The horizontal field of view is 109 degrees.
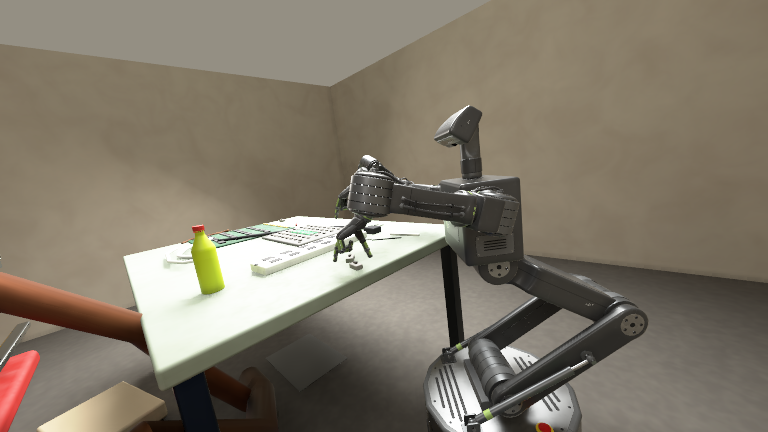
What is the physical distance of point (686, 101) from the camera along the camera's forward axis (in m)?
1.927

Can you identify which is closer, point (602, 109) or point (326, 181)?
point (602, 109)

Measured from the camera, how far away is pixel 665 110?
2.005 metres

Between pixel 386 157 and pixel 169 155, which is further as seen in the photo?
pixel 386 157

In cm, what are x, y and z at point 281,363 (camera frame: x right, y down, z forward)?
(-61.6, 88.7, 167.7)

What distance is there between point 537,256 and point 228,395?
2.787 meters

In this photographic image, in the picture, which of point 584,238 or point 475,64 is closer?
point 584,238

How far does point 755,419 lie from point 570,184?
1.837m

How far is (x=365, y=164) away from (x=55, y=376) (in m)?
2.587

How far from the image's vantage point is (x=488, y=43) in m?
2.740

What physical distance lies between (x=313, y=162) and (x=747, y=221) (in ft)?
14.530

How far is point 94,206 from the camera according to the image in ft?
8.930

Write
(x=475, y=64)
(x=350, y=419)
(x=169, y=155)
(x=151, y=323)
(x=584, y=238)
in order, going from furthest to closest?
(x=169, y=155), (x=475, y=64), (x=584, y=238), (x=350, y=419), (x=151, y=323)

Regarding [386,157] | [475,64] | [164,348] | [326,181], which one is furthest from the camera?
[326,181]

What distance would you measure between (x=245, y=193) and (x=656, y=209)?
4.232 m

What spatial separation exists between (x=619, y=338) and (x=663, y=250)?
1.996 metres

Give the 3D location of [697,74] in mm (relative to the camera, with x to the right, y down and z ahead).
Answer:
(2100, -948, 1869)

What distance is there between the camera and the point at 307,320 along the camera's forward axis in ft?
7.081

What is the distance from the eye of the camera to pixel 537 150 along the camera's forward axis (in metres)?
2.635

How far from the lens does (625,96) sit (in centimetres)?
213.6

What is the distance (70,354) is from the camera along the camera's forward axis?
6.966ft

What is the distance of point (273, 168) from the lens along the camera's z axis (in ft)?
12.948

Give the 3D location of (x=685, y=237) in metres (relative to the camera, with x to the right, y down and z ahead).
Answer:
(2.236, 0.159, 2.069)
